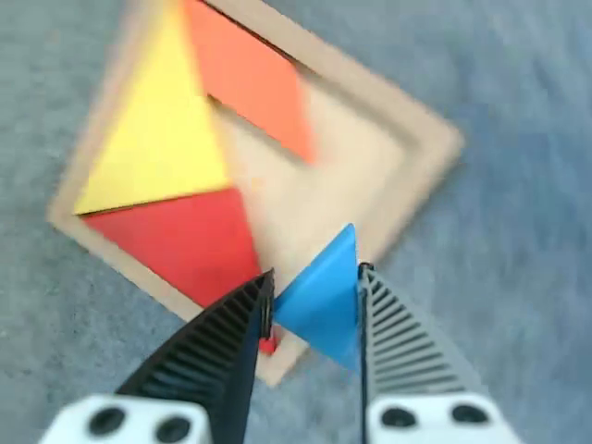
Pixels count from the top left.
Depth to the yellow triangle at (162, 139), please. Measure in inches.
It's 6.4 inches away.
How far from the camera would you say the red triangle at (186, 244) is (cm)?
It's about 16.9 centimeters away.
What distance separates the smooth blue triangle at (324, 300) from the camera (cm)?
The depth is 12.2 centimeters.
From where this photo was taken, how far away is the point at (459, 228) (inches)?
6.1 inches or so.
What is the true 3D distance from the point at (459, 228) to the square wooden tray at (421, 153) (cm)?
That's roughly 3.3 centimeters.
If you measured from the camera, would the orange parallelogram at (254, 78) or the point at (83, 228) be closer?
The orange parallelogram at (254, 78), it seems.
